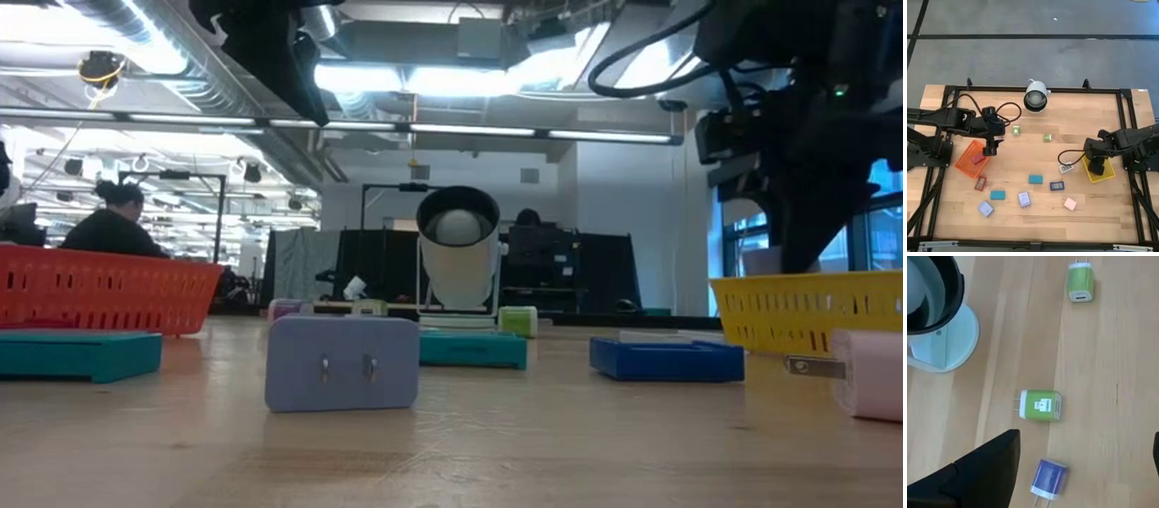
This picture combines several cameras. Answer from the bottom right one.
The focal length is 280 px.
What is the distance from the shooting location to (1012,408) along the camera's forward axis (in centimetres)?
33.7

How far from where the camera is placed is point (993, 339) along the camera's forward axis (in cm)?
37.2

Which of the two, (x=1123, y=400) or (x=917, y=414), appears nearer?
(x=1123, y=400)

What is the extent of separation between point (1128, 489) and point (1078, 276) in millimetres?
240

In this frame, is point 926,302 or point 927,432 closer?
point 926,302

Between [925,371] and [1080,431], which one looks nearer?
[1080,431]

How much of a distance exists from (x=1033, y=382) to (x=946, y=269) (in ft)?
0.493

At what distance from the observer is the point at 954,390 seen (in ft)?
1.226

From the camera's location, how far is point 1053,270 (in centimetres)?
36.6

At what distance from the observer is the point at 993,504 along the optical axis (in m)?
0.078

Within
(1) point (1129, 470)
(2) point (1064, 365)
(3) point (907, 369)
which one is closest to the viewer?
(1) point (1129, 470)

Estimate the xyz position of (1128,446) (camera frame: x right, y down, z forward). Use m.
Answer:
(0.100, 0.068, 0.277)

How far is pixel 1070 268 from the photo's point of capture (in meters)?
0.325

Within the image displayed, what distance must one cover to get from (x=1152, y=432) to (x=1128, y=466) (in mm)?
44

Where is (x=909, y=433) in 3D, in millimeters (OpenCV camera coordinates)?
(-163, 70, 381)

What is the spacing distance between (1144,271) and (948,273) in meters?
0.220

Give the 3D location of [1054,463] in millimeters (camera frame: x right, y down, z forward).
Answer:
(22, 84, 278)

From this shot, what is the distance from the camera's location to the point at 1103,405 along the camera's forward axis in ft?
0.976

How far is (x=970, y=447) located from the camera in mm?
344

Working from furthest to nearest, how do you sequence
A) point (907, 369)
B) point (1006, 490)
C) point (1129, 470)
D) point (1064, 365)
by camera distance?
point (907, 369) → point (1064, 365) → point (1129, 470) → point (1006, 490)

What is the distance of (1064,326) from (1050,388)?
0.079 metres

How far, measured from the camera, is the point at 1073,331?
0.333 metres

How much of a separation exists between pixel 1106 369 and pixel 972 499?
264 mm
